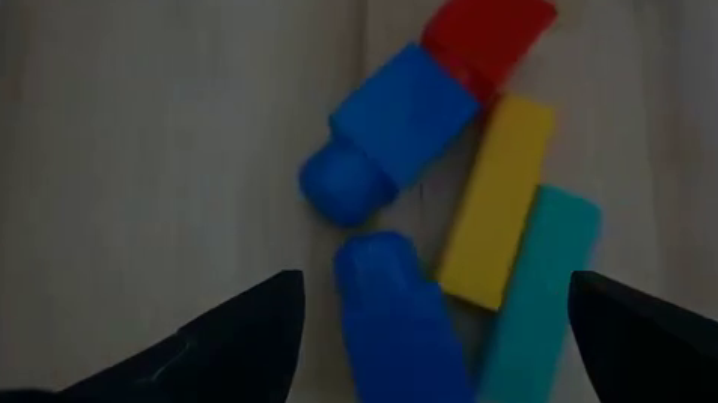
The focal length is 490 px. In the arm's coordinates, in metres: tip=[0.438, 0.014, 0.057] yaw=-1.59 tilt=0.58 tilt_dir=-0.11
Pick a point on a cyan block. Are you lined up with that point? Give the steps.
Cyan block: at (541, 303)
Where the gripper would land: (423, 295)
Gap right in the image ≈ 0.042 m
Gap up in the image ≈ -0.002 m
Image right, in the arm's axes = (cos(yaw), sin(yaw)) = (cos(-1.59), sin(-1.59)) = (-0.019, -1.000)
Image up, in the arm's axes = (-sin(yaw), cos(yaw)) = (1.000, -0.019)
Move = gap right · image right + gap up · image up = 0.042 · (-0.019, -1.000) + (-0.002) · (1.000, -0.019) = (-0.003, -0.042) m
New position = tip + move = (0.438, 0.014) + (-0.003, -0.042) = (0.435, -0.028) m
Distance to move = √((-0.003)² + (-0.042)²) = 0.042 m
Lined up (within 0.02 m)? 0.042 ≥ 0.02, so no
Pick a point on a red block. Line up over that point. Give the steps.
Red block: at (489, 17)
Where the gripper would land: (423, 295)
Gap right in the image ≈ 0.024 m
Gap up in the image ≈ 0.092 m
Image right, in the arm's axes = (cos(yaw), sin(yaw)) = (cos(-1.59), sin(-1.59)) = (-0.019, -1.000)
Image up, in the arm's axes = (-sin(yaw), cos(yaw)) = (1.000, -0.019)
Move = gap right · image right + gap up · image up = 0.024 · (-0.019, -1.000) + 0.092 · (1.000, -0.019) = (0.092, -0.026) m
New position = tip + move = (0.438, 0.014) + (0.092, -0.026) = (0.530, -0.012) m
Distance to move = √(0.092² + (-0.026)²) = 0.096 m
Lined up before the move (within 0.02 m)? 0.096 ≥ 0.02, so no
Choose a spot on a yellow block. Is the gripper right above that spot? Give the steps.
Yellow block: at (497, 203)
Where the gripper would land: (423, 295)
Gap right in the image ≈ 0.027 m
Gap up in the image ≈ 0.032 m
Image right, in the arm's axes = (cos(yaw), sin(yaw)) = (cos(-1.59), sin(-1.59)) = (-0.019, -1.000)
Image up, in the arm's axes = (-sin(yaw), cos(yaw)) = (1.000, -0.019)
Move = gap right · image right + gap up · image up = 0.027 · (-0.019, -1.000) + 0.032 · (1.000, -0.019) = (0.031, -0.028) m
New position = tip + move = (0.438, 0.014) + (0.031, -0.028) = (0.469, -0.014) m
Distance to move = √(0.031² + (-0.028)²) = 0.042 m
Lined up (within 0.02 m)? 0.042 ≥ 0.02, so no
